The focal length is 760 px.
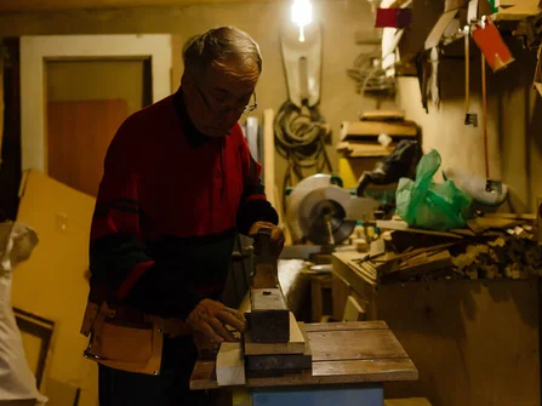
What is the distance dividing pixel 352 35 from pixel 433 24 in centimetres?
154

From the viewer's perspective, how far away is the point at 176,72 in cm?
484

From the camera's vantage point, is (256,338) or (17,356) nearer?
(256,338)

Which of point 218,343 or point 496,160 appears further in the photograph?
point 496,160

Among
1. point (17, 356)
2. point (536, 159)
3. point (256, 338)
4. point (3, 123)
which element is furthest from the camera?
point (3, 123)

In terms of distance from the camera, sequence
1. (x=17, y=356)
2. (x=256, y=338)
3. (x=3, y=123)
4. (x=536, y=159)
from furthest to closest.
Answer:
(x=3, y=123) > (x=17, y=356) > (x=536, y=159) > (x=256, y=338)

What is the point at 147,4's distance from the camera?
15.9 feet

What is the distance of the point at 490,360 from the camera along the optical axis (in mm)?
2771

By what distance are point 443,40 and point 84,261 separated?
7.70ft

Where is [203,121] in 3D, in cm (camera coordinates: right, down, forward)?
(-17, -20, 190)

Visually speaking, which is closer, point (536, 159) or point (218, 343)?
point (218, 343)

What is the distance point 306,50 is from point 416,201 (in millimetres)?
2329

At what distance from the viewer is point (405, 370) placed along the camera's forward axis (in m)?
1.65

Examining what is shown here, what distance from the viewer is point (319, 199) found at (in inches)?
162

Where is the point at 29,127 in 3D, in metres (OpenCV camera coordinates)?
(-1.51, -0.47, 4.76)

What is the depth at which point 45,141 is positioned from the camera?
189 inches

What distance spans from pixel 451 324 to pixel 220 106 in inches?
54.4

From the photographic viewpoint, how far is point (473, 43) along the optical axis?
316 cm

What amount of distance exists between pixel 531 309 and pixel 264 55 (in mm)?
2778

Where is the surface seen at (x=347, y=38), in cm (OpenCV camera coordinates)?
(50, -109, 500)

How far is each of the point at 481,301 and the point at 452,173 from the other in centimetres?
78

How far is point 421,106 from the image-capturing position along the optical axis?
4.35m

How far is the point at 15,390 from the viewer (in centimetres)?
337
